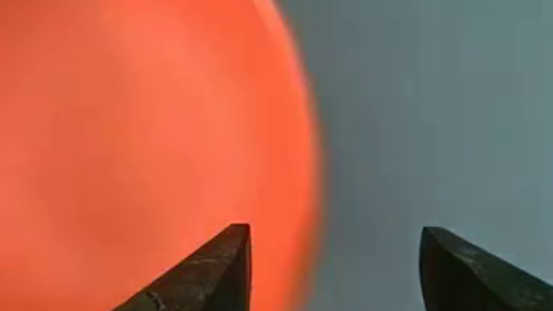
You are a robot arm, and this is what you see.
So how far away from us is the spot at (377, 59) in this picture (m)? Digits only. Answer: 0.174
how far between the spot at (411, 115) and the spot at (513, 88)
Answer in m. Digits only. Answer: 0.033
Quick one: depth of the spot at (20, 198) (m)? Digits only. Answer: 0.169
